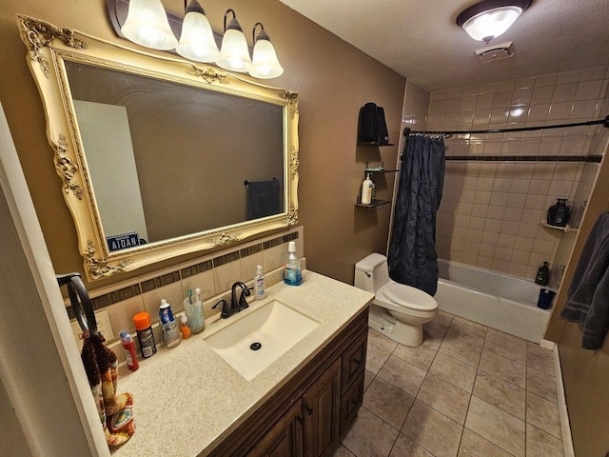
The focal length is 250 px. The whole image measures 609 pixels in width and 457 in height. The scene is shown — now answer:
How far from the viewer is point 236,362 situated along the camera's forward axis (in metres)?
1.06

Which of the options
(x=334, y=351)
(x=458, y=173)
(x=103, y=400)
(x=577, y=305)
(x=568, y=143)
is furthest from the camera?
(x=458, y=173)

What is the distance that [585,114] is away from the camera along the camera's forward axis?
2121 mm

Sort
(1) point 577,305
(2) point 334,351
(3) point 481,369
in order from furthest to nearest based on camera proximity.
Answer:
(3) point 481,369 > (1) point 577,305 > (2) point 334,351

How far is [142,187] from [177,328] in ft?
1.83

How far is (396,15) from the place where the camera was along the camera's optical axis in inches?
51.2

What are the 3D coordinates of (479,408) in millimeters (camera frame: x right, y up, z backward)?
(1106, -1142, -1600)

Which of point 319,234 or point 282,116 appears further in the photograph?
point 319,234

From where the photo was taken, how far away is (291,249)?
1.41 m

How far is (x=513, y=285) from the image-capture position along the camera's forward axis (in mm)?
2639

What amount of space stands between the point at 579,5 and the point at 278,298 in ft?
6.66

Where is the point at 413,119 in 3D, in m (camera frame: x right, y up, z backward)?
(1.09, 1.09, -2.53)

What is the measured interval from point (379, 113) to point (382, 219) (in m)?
0.99

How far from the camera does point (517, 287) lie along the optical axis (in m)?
2.62

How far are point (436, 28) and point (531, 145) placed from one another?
1754mm

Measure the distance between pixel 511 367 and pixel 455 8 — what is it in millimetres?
2386

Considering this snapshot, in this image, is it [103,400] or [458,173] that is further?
[458,173]

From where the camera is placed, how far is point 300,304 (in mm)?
1271

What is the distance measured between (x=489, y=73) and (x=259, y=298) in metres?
2.59

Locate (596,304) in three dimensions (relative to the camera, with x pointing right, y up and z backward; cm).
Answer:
(138, -36, -119)

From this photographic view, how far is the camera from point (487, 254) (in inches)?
110

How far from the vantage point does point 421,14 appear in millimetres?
1287

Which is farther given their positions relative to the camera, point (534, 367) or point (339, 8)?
point (534, 367)
